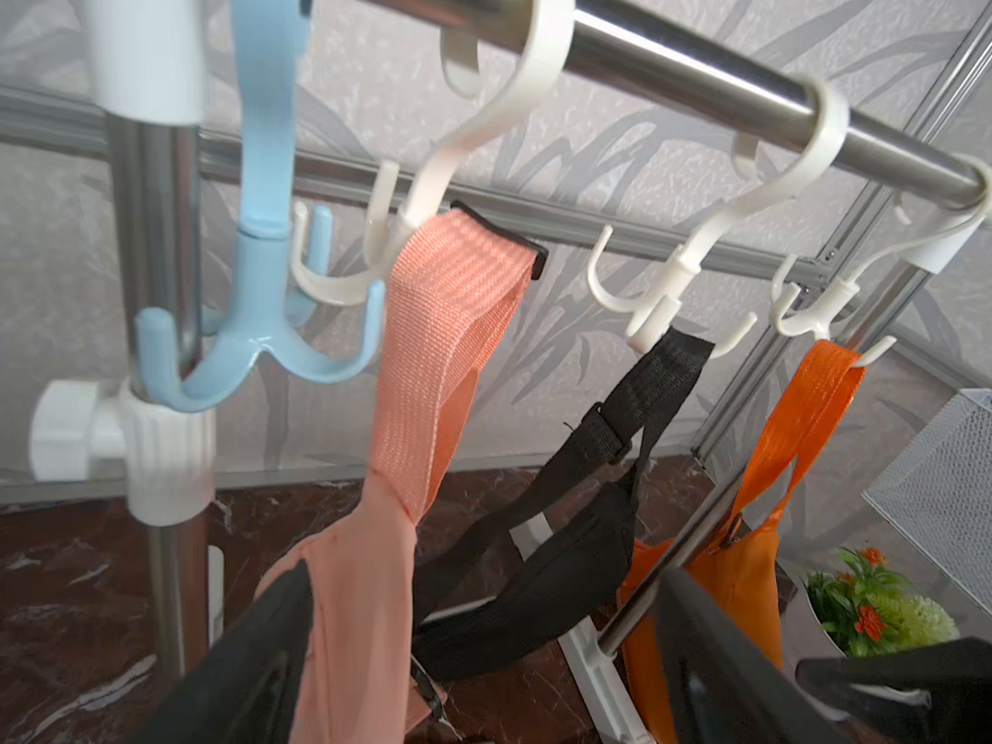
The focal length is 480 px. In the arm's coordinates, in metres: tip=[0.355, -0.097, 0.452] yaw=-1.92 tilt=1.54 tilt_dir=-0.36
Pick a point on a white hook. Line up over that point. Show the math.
White hook: pixel (539, 67)
Spot straight below the gripper: below the picture
Offset right in the picture ≈ -0.012 m
Offset up in the picture ≈ 0.076 m
Picture right, in the arm's axes = (cos(yaw), sin(yaw)) = (cos(-1.92), sin(-1.92)) = (-0.342, -0.940)
Picture up, in the arm's axes = (-sin(yaw), cos(yaw)) = (0.940, -0.342)
Move = offset right · picture right + offset up · picture up = -0.012 · (-0.342, -0.940) + 0.076 · (0.940, -0.342) = (0.076, -0.015) m
New position = tip + move = (0.355, -0.097) + (0.076, -0.015) = (0.431, -0.112) m
Length of the move = √(0.076² + (-0.015)²) = 0.077 m
Lined up to begin with (within 0.02 m)? 0.077 ≥ 0.02, so no
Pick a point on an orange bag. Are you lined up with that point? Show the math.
Orange bag: pixel (733, 568)
Spot straight below the gripper: below the picture
Offset right in the picture ≈ 0.267 m
Offset up in the picture ≈ 0.184 m
Picture right, in the arm's axes = (cos(yaw), sin(yaw)) = (cos(-1.92), sin(-1.92)) = (-0.342, -0.940)
Picture up, in the arm's axes = (-sin(yaw), cos(yaw)) = (0.940, -0.342)
Move = offset right · picture right + offset up · picture up = 0.267 · (-0.342, -0.940) + 0.184 · (0.940, -0.342) = (0.082, -0.314) m
New position = tip + move = (0.355, -0.097) + (0.082, -0.314) = (0.437, -0.411) m
Length of the move = √(0.082² + (-0.314)²) = 0.325 m
Lined up (within 0.02 m)? 0.325 ≥ 0.02, so no
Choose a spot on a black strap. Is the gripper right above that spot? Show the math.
Black strap: pixel (573, 574)
Spot straight below the gripper: below the picture
Offset right in the picture ≈ 0.163 m
Offset up in the picture ≈ 0.208 m
Picture right, in the arm's axes = (cos(yaw), sin(yaw)) = (cos(-1.92), sin(-1.92)) = (-0.342, -0.940)
Picture up, in the arm's axes = (-sin(yaw), cos(yaw)) = (0.940, -0.342)
Move = offset right · picture right + offset up · picture up = 0.163 · (-0.342, -0.940) + 0.208 · (0.940, -0.342) = (0.140, -0.224) m
New position = tip + move = (0.355, -0.097) + (0.140, -0.224) = (0.495, -0.321) m
Length of the move = √(0.140² + (-0.224)²) = 0.264 m
Lined up (within 0.02 m)? 0.264 ≥ 0.02, so no
